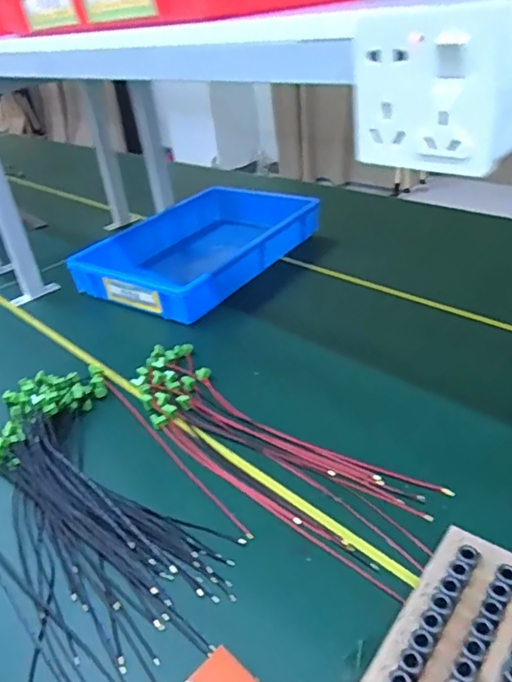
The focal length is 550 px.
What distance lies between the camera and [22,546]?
55.6cm

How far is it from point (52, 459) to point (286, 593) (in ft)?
0.969

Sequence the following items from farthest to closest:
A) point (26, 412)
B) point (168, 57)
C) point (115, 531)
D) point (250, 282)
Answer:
point (250, 282), point (26, 412), point (115, 531), point (168, 57)

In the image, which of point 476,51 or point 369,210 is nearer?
point 476,51

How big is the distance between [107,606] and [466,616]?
0.299 meters

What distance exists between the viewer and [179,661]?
44.6 cm

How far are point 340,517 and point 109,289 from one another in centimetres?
55.4

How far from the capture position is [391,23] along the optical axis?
11.36 inches

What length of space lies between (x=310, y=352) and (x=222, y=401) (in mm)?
139

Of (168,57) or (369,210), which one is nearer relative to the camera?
(168,57)

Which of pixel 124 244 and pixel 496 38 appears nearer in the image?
pixel 496 38

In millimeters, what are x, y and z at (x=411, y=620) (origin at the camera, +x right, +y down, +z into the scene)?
(119, 213, 430)

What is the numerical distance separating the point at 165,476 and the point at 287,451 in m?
0.198

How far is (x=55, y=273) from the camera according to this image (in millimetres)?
1080

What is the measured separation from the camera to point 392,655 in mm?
414

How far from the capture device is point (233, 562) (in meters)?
0.514

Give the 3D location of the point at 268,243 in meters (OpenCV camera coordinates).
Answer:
(0.022, -0.173, 0.955)

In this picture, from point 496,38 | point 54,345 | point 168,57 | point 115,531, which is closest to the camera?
point 496,38

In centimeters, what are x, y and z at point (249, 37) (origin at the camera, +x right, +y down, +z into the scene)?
(-0.5, -24.2, 42.1)

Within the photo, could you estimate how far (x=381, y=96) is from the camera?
31.2 cm

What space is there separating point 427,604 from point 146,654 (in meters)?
0.227

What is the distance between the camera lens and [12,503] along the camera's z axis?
1.945 feet

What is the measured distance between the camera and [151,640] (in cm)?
46.4
